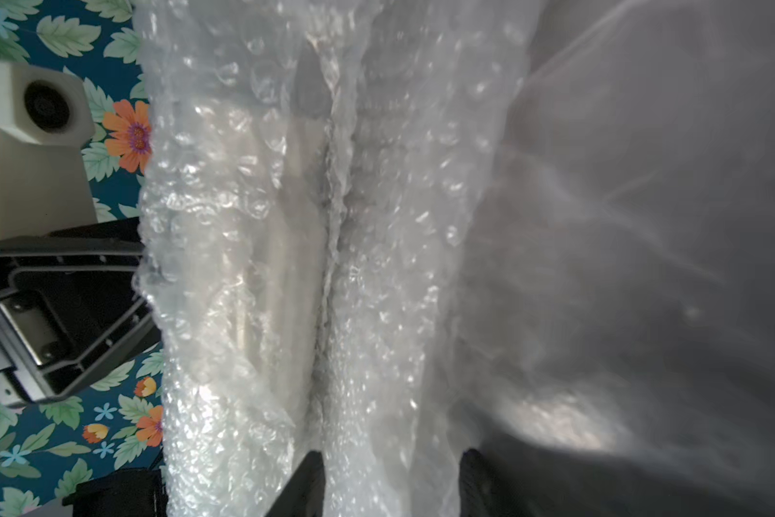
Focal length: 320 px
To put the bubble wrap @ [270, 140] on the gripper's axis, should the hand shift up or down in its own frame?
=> Up.
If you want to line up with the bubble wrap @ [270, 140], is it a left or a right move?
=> Left.
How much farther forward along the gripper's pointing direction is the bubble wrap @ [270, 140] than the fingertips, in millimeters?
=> Roughly 35mm.
